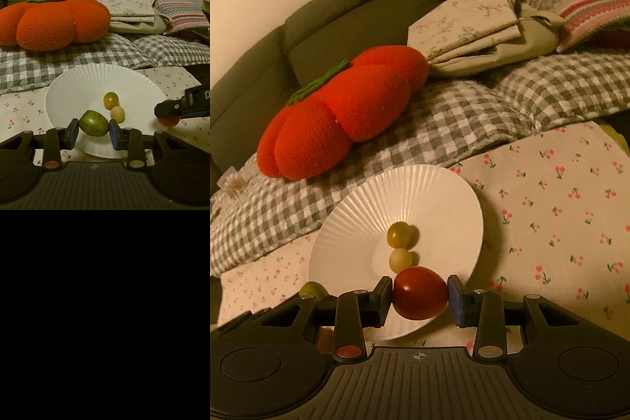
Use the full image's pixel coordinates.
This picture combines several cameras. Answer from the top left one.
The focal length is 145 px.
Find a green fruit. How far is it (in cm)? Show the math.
Position in the image: (94, 125)
Edge pixels: (82, 115), (106, 133)
Apparent span = √((106 - 82)² + (133 - 115)²) = 30 px
Actual span ≈ 3.1 cm
Distance from the camera = focal length · actual span / apparent span = 145 · 3.1 / 30 = 15.0 cm
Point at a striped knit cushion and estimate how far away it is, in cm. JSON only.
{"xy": [181, 9], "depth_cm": 49.0}
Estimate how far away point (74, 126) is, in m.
0.127
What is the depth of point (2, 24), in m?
0.247
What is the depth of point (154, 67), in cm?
38.0
